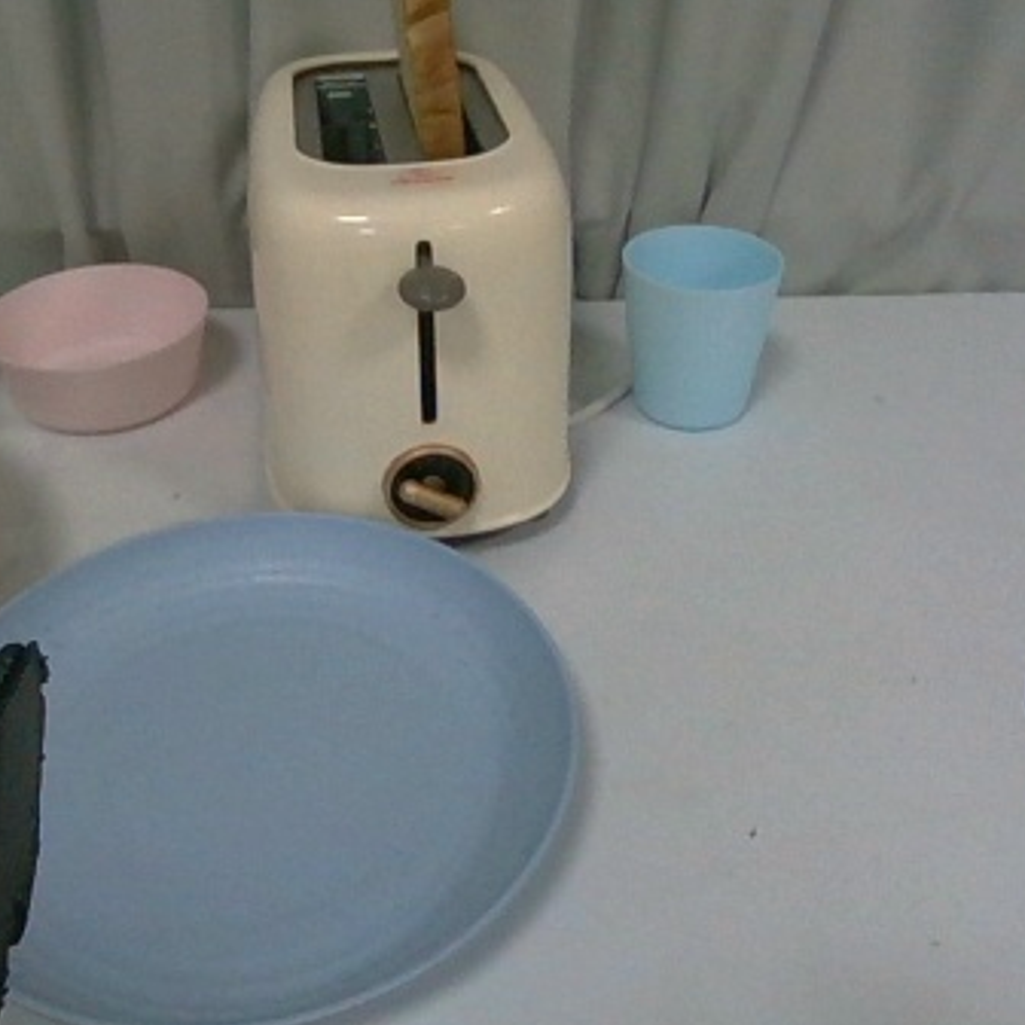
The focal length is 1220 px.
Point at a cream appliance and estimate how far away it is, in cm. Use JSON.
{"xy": [413, 279], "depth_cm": 44.0}
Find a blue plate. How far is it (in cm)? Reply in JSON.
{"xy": [312, 727], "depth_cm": 43.1}
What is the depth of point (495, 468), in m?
0.496
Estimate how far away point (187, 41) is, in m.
0.607
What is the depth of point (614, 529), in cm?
53.6
